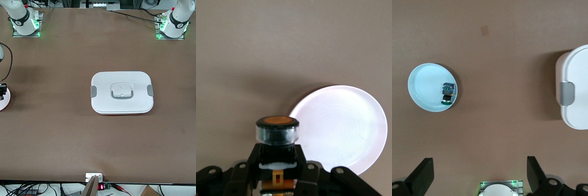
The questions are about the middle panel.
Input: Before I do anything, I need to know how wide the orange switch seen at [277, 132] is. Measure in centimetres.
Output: 3.4 centimetres
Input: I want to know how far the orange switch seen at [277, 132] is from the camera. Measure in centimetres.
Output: 12.7 centimetres
